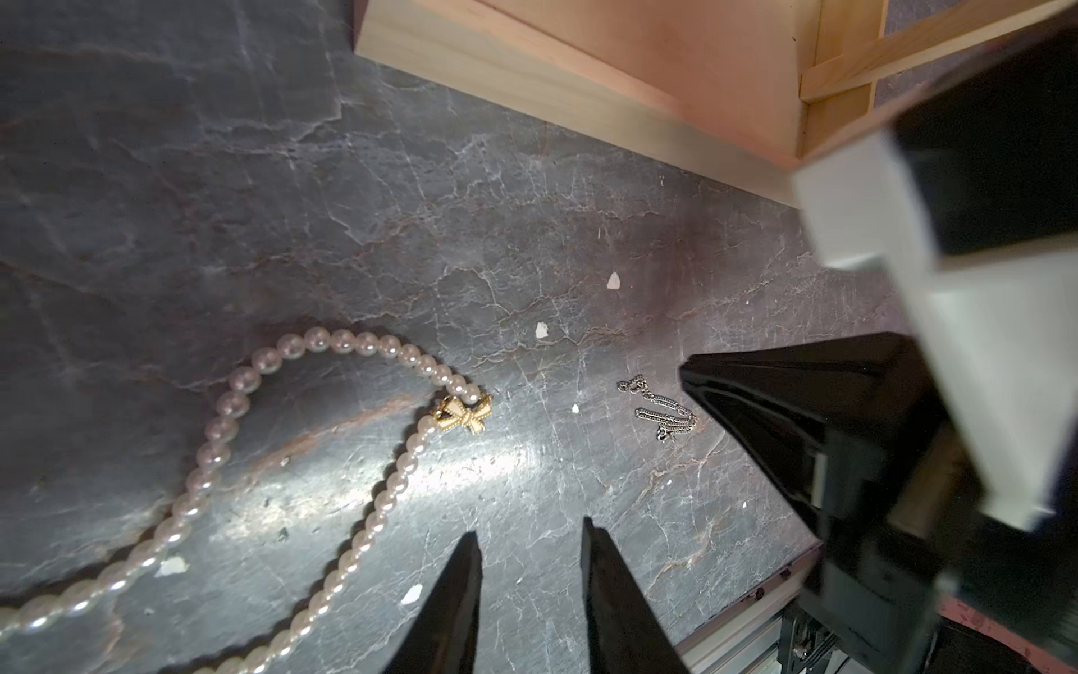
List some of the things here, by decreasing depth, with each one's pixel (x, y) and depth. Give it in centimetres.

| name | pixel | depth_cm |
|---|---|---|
| wooden box | [736, 93] | 22.4 |
| pearl necklace | [466, 406] | 15.5 |

